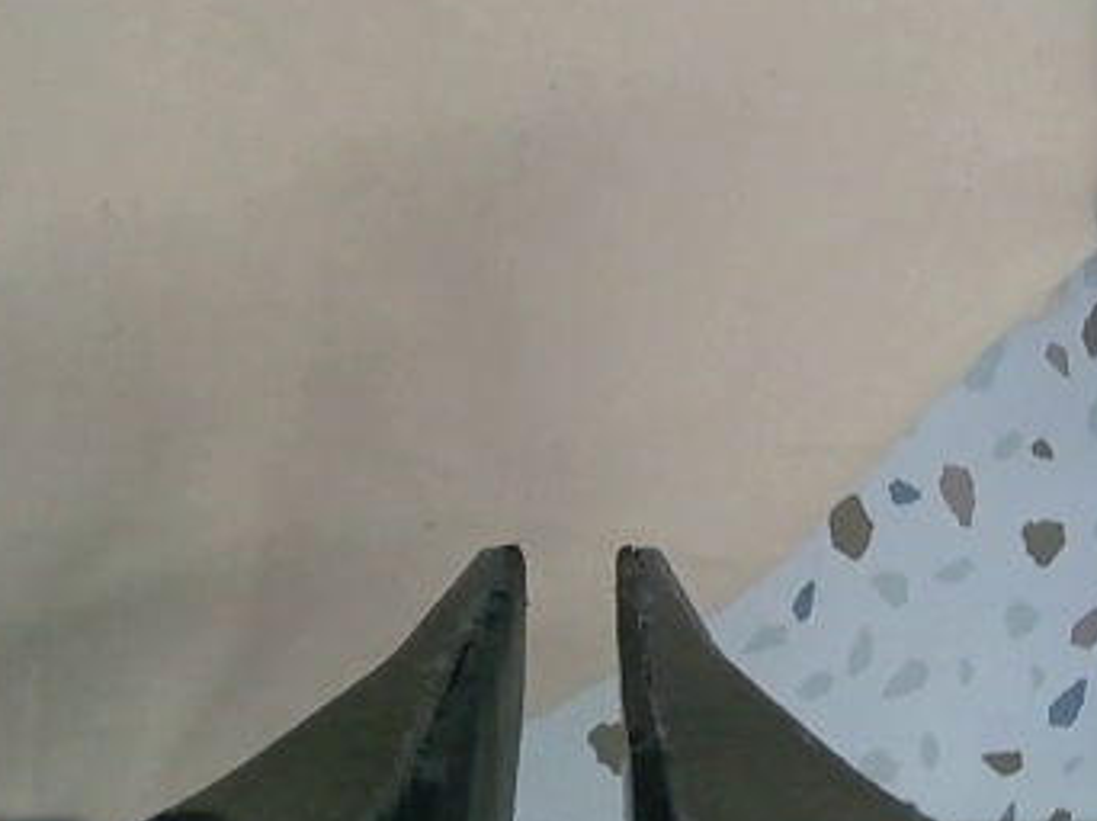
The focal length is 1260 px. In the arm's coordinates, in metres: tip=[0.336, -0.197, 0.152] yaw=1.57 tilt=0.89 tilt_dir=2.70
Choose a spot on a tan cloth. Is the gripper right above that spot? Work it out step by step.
Tan cloth: pixel (283, 97)
Going straight down, the gripper lands at: (391, 480)
Error right in the image: about -0.017 m
Error up in the image: about 0.061 m
Image right, in the arm's axes = (cos(yaw), sin(yaw)) = (cos(1.57), sin(1.57)) = (0.001, 1.000)
Image up, in the arm's axes = (-sin(yaw), cos(yaw)) = (-1.000, 0.001)
Move = error right * image right + error up * image up = -0.017 * (0.001, 1.000) + 0.061 * (-1.000, 0.001) = (-0.061, -0.017) m
Goal = tip + move = (0.336, -0.197) + (-0.061, -0.017) = (0.275, -0.214) m
Length of the move = sqrt((-0.061)^2 + (-0.017)^2) = 0.063 m
Lined up (within 0.02 m)? 0.063 >= 0.02, so no
